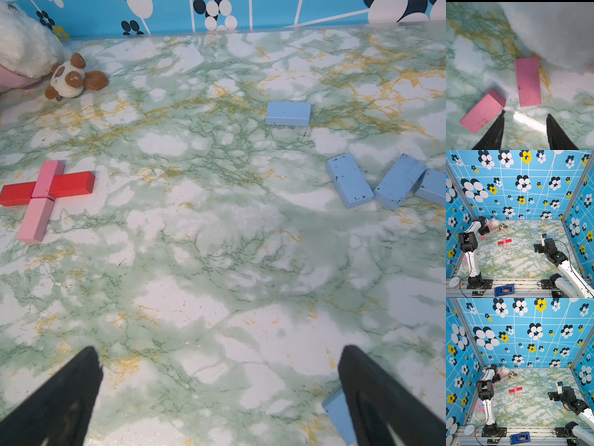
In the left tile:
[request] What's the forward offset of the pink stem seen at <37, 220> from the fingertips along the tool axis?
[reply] About 25 centimetres, forward only.
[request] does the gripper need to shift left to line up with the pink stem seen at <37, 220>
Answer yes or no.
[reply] Yes.
